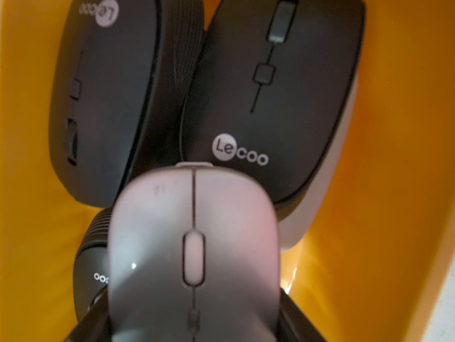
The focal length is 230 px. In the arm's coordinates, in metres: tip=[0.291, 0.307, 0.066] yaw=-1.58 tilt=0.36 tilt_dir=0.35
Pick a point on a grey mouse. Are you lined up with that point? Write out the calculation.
Grey mouse: pixel (194, 250)
Spot straight below the gripper: (201, 301)
Error right in the image ≈ -0.002 m
Error up in the image ≈ 0.026 m
Image right, in the arm's axes = (cos(yaw), sin(yaw)) = (cos(-1.58), sin(-1.58)) = (-0.009, -1.000)
Image up, in the arm's axes = (-sin(yaw), cos(yaw)) = (1.000, -0.009)
Move = error right * image right + error up * image up = -0.002 * (-0.009, -1.000) + 0.026 * (1.000, -0.009) = (0.026, 0.002) m
Goal = tip + move = (0.291, 0.307) + (0.026, 0.002) = (0.317, 0.309) m
Distance to move = sqrt(0.026^2 + 0.002^2) = 0.026 m
Lined up (within 0.02 m)? 0.026 >= 0.02, so no
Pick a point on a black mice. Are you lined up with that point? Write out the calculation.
Black mice: pixel (110, 91)
Spot straight below the gripper: (201, 301)
Error right in the image ≈ -0.034 m
Error up in the image ≈ 0.079 m
Image right, in the arm's axes = (cos(yaw), sin(yaw)) = (cos(-1.58), sin(-1.58)) = (-0.009, -1.000)
Image up, in the arm's axes = (-sin(yaw), cos(yaw)) = (1.000, -0.009)
Move = error right * image right + error up * image up = -0.034 * (-0.009, -1.000) + 0.079 * (1.000, -0.009) = (0.079, 0.033) m
Goal = tip + move = (0.291, 0.307) + (0.079, 0.033) = (0.370, 0.340) m
Distance to move = sqrt(0.079^2 + 0.033^2) = 0.086 m
Lined up (within 0.02 m)? 0.086 >= 0.02, so no
